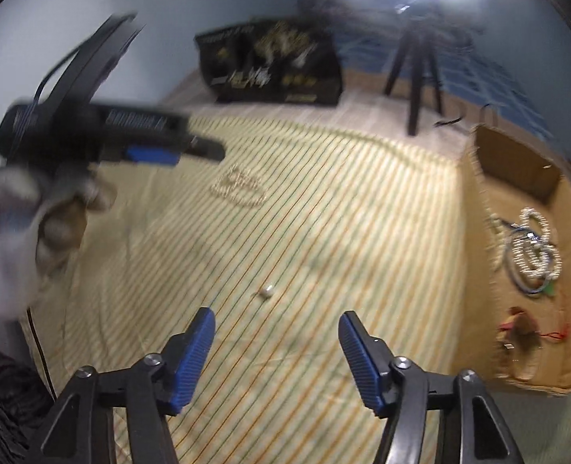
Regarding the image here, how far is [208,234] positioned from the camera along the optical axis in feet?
0.772

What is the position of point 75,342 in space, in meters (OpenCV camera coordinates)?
(-0.237, 0.122, 0.181)

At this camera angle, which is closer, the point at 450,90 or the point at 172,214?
the point at 172,214

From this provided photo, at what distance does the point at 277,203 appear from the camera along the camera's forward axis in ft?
0.800

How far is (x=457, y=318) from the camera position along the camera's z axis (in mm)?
153

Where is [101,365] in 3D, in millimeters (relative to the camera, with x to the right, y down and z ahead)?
(-182, 130, 167)

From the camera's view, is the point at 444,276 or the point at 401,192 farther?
the point at 401,192

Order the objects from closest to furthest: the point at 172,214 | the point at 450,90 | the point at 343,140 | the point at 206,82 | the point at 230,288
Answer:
1. the point at 230,288
2. the point at 172,214
3. the point at 343,140
4. the point at 206,82
5. the point at 450,90

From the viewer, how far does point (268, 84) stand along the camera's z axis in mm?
351

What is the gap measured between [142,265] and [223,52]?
1.171 feet

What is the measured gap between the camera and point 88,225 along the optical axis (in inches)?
10.96

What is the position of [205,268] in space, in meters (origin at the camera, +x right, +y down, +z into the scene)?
(-0.072, 0.033, 0.213)

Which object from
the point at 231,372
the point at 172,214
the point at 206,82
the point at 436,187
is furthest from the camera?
the point at 206,82

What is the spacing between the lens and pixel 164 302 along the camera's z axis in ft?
0.654

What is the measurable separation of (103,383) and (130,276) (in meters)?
0.194

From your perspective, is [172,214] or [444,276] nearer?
[444,276]

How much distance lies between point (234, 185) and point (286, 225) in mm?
85

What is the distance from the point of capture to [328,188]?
248 mm

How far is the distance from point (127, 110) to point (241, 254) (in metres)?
0.150

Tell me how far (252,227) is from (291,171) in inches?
3.26

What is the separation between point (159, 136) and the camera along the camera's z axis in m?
0.122

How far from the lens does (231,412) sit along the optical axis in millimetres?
141

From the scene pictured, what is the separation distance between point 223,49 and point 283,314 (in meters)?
0.410
